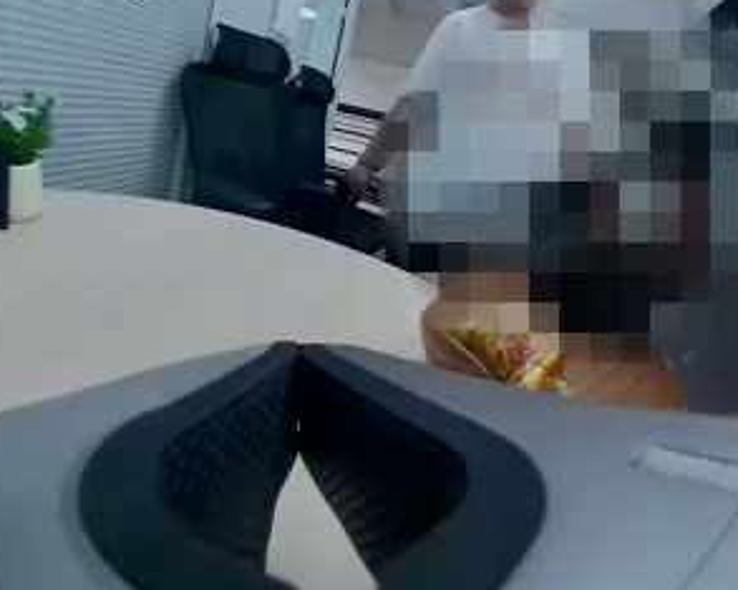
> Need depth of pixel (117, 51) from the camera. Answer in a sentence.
The camera's distance to pixel (117, 51) comes out to 61.7 cm.
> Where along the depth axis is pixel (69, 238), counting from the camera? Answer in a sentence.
The camera's distance to pixel (69, 238) comes out to 38.9 cm.
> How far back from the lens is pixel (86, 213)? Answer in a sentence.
Pixel (86, 213) is at a depth of 46.3 cm.
